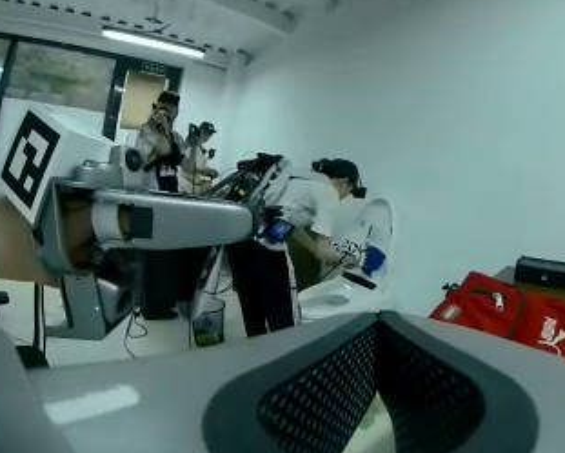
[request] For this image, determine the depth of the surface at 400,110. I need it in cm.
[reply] Estimated at 146.3 centimetres.
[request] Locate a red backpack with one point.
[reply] 564,322
